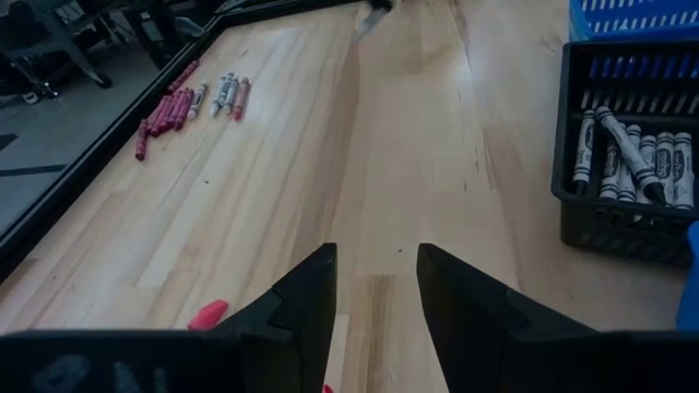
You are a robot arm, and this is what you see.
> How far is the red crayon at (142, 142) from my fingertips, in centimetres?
37.6
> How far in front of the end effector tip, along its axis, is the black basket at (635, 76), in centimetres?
16.1
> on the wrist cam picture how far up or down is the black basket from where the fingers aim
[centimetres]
up by 5.3
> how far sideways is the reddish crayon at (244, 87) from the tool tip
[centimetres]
left by 14.3
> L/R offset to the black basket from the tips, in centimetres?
right by 18.5
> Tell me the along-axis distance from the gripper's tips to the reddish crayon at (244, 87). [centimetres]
35.4
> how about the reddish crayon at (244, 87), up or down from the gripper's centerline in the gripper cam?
up
